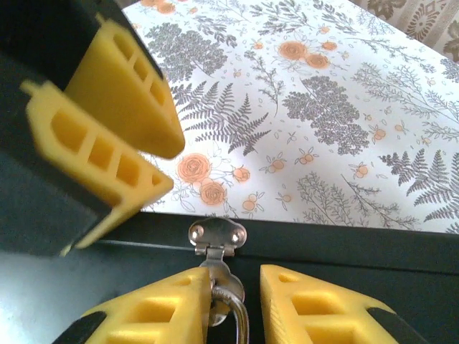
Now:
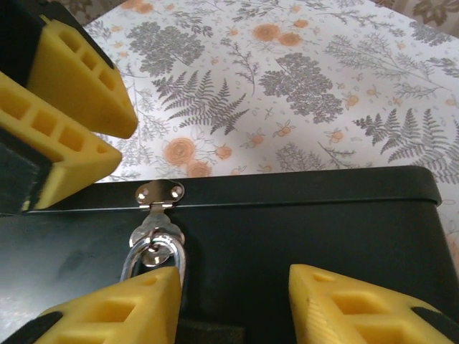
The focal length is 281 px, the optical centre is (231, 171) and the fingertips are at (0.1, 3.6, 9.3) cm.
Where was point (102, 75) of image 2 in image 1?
[152, 88]
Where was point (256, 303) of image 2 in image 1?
out of view
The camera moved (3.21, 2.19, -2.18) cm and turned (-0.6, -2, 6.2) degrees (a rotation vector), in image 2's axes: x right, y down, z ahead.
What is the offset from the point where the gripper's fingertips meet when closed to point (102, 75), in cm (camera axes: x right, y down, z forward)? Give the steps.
In image 1: (152, 88)
Lens distortion: small
Corrected for the turn = (152, 88) rotated by (0.6, 2, -6.2) degrees = (154, 94)
Disparity in x = 154 - 102 = 52 px
Pixels from centre = 154 - 231 = -77 px
Depth = (focal length * move right - pixels from centre * move ahead) / disparity = (281 * 3.21 - (-77) * (-2.18)) / 52 = (902.01 - 167.86) / 52 = 734.15 / 52 = 14.1 cm
Right of the camera ≈ -6.6 cm
Down from the camera ≈ -4.9 cm
Offset = (right, down, depth) - fingertips = (-6.6, -4.9, 14.1) - (0.1, 3.6, 9.3) = (-6.7, -8.5, 4.8) cm
Would the fingertips close on that exact spot? no
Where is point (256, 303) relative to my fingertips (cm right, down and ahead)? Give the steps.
In image 1: out of view, so can't triangulate
Estimated depth ≈ 10.3 cm
Right of the camera = (x - centre x) * depth / focal length = (256 - 231) * 10.3 / 281 = 0.9 cm
Down from the camera = (y - centre y) * depth / focal length = (303 - 171) * 10.3 / 281 = 4.8 cm
Offset = (right, down, depth) - fingertips = (0.9, 4.8, 10.3) - (0.1, 3.6, 9.3) = (0.8, 1.2, 1.0) cm
Would the fingertips close on that exact spot? maybe
